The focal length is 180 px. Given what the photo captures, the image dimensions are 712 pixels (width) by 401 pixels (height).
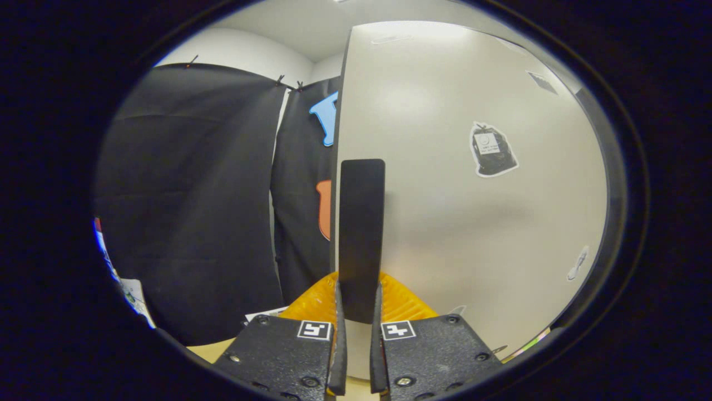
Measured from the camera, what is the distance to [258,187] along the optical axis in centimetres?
71.5

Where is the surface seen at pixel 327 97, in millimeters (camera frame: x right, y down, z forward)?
(-144, -598, 722)

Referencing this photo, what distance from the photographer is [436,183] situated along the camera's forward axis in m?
0.132

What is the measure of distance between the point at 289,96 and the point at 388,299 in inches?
44.82

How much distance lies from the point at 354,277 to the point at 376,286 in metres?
0.019

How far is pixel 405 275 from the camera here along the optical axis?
0.136 m

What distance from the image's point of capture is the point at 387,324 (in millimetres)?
66

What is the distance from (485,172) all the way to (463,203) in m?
0.034

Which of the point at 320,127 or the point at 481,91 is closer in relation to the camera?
the point at 481,91

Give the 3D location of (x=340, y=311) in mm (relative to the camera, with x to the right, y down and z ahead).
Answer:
(-10, 70, 86)

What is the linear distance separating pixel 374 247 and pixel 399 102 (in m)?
0.153

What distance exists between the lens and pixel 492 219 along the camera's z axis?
110 mm

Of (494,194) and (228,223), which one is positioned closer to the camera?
(494,194)

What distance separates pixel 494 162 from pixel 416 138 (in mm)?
71

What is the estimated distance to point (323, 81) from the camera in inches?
29.66

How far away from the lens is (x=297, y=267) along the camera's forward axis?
28.67 inches

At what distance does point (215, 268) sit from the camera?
54.5 centimetres

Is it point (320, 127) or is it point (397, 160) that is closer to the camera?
point (397, 160)

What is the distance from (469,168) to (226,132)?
2.898ft

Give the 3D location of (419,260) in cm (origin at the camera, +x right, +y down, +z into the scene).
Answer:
(5.1, 5.2, 13.4)

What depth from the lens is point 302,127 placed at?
30.51 inches
